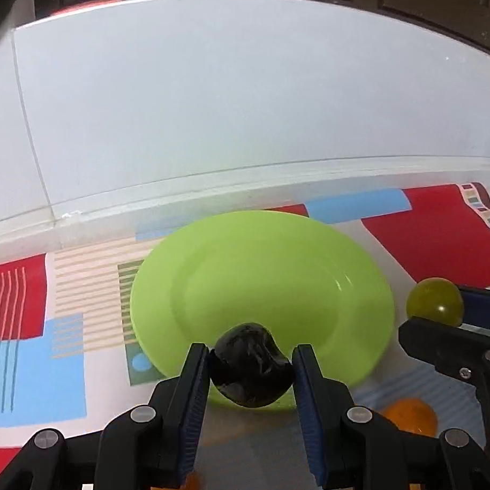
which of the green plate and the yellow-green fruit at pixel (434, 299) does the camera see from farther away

the green plate

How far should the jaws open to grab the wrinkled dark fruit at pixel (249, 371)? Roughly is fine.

around 1 inch

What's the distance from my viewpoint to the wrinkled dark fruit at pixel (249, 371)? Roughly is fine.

around 4 inches

